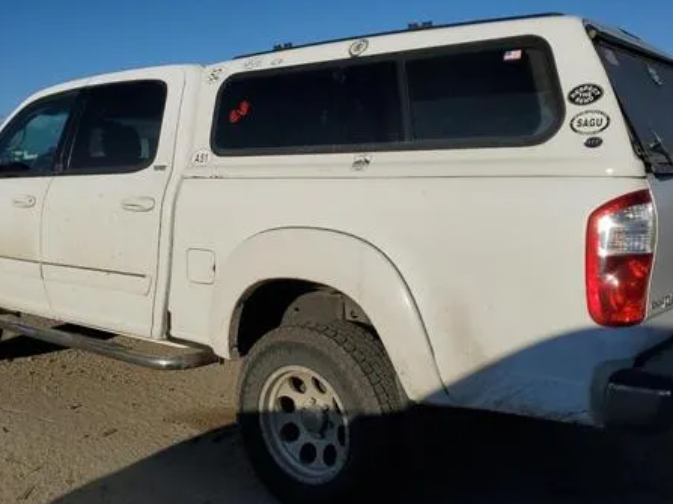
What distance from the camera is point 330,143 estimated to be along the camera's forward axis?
3.46m

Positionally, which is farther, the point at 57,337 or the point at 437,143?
the point at 57,337

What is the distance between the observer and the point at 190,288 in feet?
12.4

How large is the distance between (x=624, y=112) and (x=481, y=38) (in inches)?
25.4

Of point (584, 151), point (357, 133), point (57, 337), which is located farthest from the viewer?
point (57, 337)

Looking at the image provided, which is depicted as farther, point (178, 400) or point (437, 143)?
point (178, 400)

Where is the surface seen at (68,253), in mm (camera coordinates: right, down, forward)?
(-1512, 8, 4311)

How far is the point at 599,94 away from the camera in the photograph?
111 inches

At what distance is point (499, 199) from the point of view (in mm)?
2797

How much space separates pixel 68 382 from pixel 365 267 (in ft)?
10.4

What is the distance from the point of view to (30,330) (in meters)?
4.71

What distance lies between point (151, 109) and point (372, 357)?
1.98 metres

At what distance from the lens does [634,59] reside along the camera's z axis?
11.2 feet

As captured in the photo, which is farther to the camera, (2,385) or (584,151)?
(2,385)

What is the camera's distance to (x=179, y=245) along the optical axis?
3.77 meters

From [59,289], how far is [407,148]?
7.84ft

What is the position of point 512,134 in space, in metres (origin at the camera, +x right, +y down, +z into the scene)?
(0.66, -0.44, 2.95)

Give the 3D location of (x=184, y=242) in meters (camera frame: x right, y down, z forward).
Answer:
(-0.74, -0.04, 3.75)

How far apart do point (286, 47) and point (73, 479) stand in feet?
7.85

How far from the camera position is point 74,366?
5750mm

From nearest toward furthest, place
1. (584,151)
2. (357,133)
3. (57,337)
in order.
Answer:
(584,151) → (357,133) → (57,337)

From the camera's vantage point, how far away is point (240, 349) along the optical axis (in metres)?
3.69

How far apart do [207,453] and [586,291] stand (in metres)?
2.34
